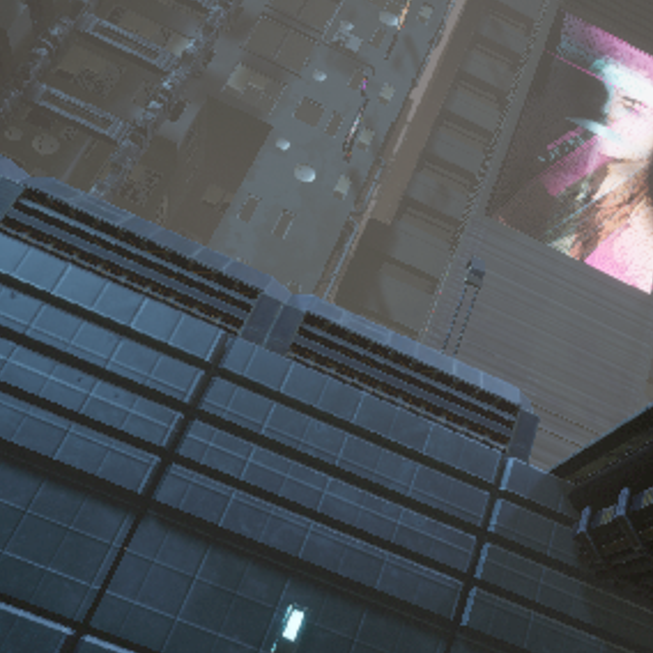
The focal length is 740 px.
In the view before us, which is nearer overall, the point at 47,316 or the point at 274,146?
the point at 47,316

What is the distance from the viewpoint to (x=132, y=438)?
13.3m

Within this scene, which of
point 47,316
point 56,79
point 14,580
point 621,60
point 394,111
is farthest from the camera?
point 621,60

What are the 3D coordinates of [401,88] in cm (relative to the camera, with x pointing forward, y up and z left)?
(3630, 1081, -369)

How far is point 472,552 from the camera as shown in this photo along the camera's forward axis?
13.3 m

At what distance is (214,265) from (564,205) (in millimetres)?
44544

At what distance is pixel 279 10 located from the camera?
36827 millimetres

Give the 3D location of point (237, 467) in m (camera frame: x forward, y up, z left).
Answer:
(13.30, -2.63, 1.57)

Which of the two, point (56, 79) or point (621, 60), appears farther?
point (621, 60)

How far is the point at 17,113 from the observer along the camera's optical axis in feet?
103

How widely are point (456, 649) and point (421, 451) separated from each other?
3772mm

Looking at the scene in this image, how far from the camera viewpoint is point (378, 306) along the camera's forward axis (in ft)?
106

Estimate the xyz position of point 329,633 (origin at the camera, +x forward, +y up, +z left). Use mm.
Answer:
(12371, -5448, -73)

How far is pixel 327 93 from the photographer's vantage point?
3525 centimetres

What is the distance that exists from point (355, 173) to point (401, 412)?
20679mm

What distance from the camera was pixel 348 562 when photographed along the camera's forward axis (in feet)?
42.1

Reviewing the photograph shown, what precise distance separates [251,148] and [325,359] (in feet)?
71.9

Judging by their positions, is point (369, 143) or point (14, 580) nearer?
point (14, 580)

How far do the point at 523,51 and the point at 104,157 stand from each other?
75.2ft

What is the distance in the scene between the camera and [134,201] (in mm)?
32592

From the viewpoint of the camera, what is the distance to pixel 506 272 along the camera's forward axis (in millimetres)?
30654

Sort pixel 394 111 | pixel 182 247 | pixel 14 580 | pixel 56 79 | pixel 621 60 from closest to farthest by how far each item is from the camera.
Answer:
pixel 14 580 → pixel 182 247 → pixel 56 79 → pixel 394 111 → pixel 621 60

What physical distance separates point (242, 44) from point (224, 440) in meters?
26.2
